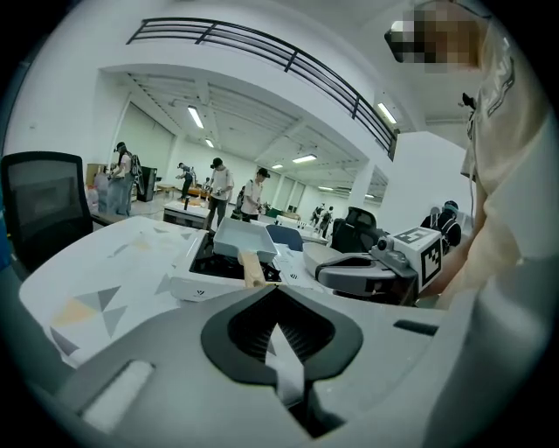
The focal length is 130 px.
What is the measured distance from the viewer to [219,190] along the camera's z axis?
2.466 metres

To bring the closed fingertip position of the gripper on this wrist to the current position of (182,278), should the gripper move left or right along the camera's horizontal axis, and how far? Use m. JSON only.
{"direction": "left", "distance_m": 0.190}

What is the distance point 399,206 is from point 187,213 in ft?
12.698

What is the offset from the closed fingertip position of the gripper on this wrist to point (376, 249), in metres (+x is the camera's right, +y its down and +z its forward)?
(0.151, -0.008, 0.074)

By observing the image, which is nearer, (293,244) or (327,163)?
(293,244)

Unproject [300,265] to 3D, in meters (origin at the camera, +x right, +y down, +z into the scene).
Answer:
(0.099, 0.203, 0.596)

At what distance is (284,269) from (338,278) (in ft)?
0.778

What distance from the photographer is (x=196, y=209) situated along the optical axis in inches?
66.23

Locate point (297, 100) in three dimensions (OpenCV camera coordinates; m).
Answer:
(0.267, -1.764, 1.499)

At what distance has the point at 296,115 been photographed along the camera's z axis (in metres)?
2.134

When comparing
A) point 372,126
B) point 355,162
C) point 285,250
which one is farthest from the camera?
point 355,162

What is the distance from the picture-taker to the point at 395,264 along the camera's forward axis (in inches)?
5.27

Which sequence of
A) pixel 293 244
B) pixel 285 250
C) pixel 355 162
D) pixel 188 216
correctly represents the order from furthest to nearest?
pixel 355 162 > pixel 188 216 > pixel 293 244 > pixel 285 250

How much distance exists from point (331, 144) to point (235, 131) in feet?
9.537

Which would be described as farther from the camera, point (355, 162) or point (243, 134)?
point (243, 134)

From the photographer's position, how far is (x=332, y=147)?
2.906 m

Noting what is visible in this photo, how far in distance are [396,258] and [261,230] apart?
0.407m

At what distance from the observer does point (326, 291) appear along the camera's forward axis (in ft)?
1.457

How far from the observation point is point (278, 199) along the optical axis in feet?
16.815

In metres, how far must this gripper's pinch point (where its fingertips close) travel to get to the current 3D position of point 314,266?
0.421

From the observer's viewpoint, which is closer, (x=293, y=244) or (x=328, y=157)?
(x=293, y=244)

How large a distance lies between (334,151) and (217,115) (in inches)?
126.51

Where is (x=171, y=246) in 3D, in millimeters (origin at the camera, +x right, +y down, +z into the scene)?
(-372, 84, 381)

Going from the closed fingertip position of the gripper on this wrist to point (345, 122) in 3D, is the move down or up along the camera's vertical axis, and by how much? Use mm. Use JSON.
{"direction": "up", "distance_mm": 1792}

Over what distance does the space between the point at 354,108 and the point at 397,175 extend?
179.8 centimetres

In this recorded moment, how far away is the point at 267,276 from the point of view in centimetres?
30.6

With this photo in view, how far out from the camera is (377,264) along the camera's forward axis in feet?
0.512
